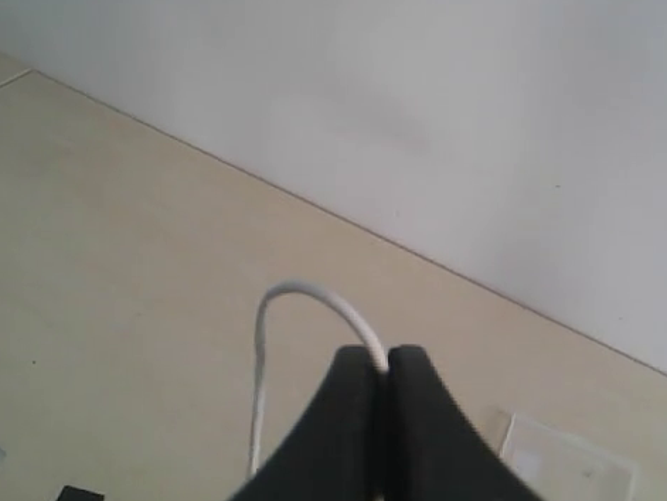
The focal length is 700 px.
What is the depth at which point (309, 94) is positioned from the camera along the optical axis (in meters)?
0.724

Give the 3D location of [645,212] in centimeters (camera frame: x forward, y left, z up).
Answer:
(57.1, -26.1, 3.1)

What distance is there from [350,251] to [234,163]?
0.688ft

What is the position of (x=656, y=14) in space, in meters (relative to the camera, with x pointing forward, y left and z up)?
(0.461, -0.222, 0.162)

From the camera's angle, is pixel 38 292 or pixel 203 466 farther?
pixel 38 292

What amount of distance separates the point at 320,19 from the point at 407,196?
20.3cm

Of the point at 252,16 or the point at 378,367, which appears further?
the point at 252,16

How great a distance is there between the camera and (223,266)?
77.6 cm

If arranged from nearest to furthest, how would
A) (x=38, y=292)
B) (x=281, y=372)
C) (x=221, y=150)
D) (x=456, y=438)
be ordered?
(x=456, y=438) < (x=281, y=372) < (x=38, y=292) < (x=221, y=150)

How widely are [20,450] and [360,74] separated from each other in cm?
44.9

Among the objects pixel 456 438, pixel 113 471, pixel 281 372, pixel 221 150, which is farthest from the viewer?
pixel 221 150

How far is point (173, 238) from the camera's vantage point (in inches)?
31.80

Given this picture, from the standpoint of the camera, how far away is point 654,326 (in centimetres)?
64.4

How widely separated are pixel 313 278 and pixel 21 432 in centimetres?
30.3

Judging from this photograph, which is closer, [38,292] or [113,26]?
[38,292]

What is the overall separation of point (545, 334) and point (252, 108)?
1.332 ft

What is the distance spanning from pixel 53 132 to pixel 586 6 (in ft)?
2.345

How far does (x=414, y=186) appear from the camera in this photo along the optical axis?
2.355 feet

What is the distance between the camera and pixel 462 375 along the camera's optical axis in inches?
26.55

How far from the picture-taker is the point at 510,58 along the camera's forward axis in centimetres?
55.3

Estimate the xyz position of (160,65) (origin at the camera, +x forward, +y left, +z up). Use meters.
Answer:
(0.851, 0.209, 0.225)

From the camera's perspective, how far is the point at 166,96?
2.905 feet

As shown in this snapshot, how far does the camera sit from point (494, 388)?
0.664 meters
